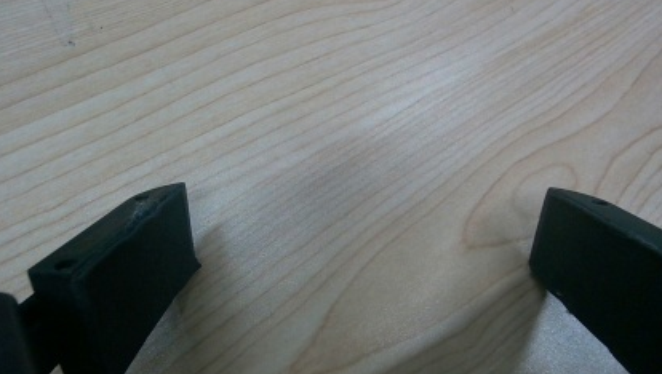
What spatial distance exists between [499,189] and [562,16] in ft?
0.281

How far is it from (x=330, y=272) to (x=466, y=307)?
1.46 inches

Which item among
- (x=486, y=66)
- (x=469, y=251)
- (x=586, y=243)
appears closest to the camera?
(x=586, y=243)

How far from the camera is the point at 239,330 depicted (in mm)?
89

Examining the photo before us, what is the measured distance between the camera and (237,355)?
0.086 metres

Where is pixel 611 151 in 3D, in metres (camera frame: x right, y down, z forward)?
(0.091, -0.012, 0.112)

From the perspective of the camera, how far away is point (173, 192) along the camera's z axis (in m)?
0.076

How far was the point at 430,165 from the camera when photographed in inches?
4.30

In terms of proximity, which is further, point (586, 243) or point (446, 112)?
point (446, 112)

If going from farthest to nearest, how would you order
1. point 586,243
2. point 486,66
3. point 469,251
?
point 486,66 > point 469,251 > point 586,243

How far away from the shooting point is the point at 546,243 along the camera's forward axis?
0.081 m

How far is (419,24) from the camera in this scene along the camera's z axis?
135mm

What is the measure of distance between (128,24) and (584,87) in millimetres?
172

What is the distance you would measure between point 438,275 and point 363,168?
0.125ft

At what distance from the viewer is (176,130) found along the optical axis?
11.4 centimetres

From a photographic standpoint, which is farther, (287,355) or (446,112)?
(446,112)

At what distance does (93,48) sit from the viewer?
5.05 inches

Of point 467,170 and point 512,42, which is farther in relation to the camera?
point 512,42

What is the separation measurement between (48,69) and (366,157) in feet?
0.394

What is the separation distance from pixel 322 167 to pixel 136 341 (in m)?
0.066

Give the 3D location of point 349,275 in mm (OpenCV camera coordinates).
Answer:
(5, 24, 95)

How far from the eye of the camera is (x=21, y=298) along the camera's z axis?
0.283ft

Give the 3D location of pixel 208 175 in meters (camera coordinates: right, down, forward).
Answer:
(-0.038, -0.004, 0.107)
